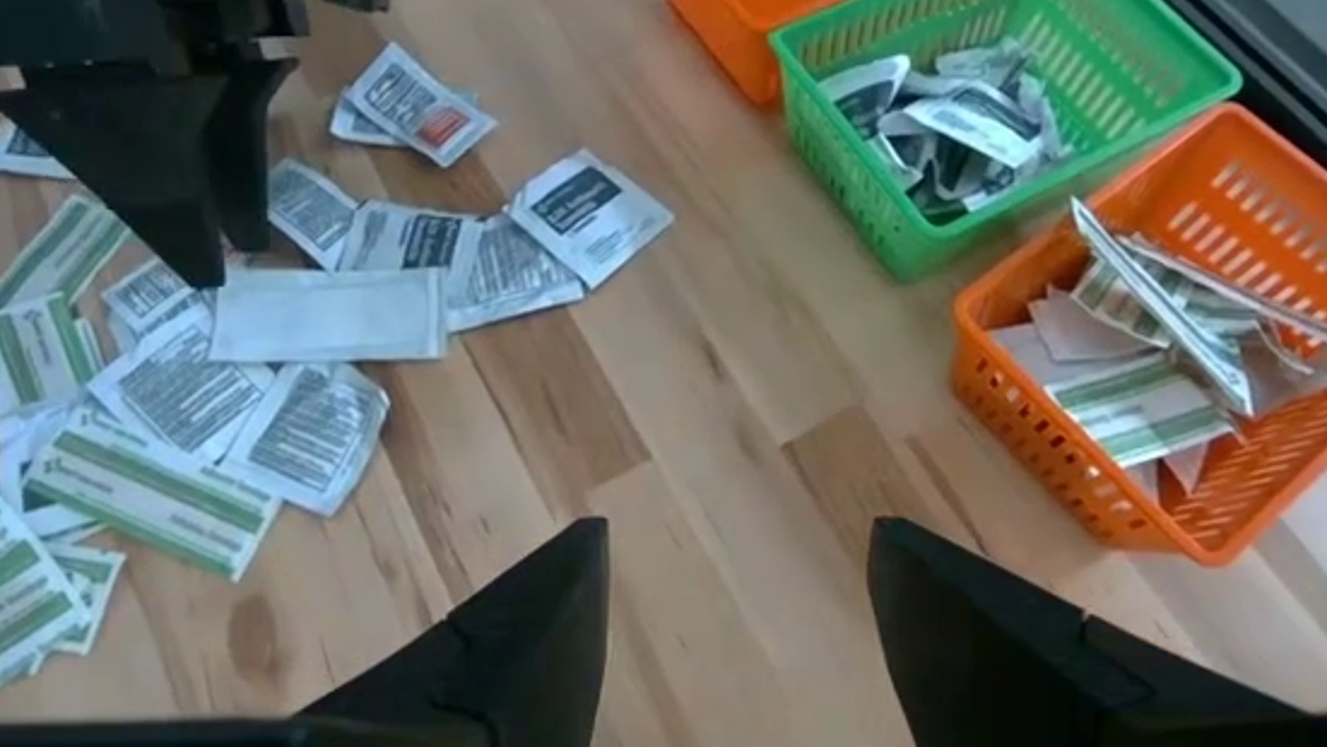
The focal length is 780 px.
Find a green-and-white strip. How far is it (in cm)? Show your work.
Pixel: (109, 471)
Endpoints: (132, 535), (173, 445)
Span in pixels = √((173 - 132)² + (535 - 445)²) = 99 px
True span ≈ 3.5 cm
Depth = focal length × true span / span in pixels = 780 × 3.5 / 99 = 27.6 cm
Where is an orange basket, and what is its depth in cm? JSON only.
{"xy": [1227, 196], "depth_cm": 30.4}
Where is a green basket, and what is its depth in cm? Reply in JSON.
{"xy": [1135, 75], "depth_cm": 32.7}
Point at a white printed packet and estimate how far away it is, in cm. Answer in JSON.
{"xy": [591, 215], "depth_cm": 33.3}
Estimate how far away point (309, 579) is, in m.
0.28
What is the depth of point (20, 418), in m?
0.29
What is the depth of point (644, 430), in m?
0.30
